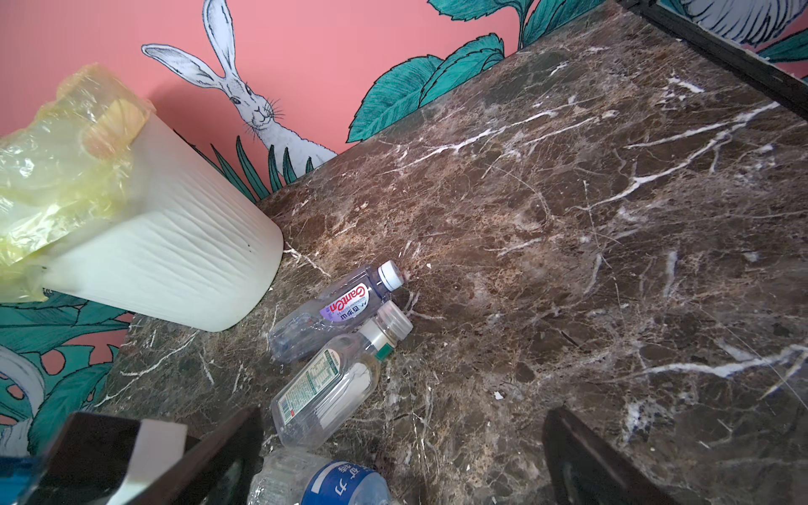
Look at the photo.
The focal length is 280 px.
Q1. Is the translucent yellow bag at 65,160 on the gripper's right or left side?
A. right B. left
A1. B

Q2. How far left or right of the fingertips is the cream-white ribbed plastic bin at 183,264?
A. 29 cm left B. 29 cm right
A2. A

Q3. Would moving the gripper 16 cm in its pointing direction leave it still before the cream-white ribbed plastic bin at 183,264?
A. No B. Yes
A3. B

Q4. Still short of the translucent yellow bag at 65,160 after the jaws advance 30 cm straight ahead?
A. No B. Yes
A4. A

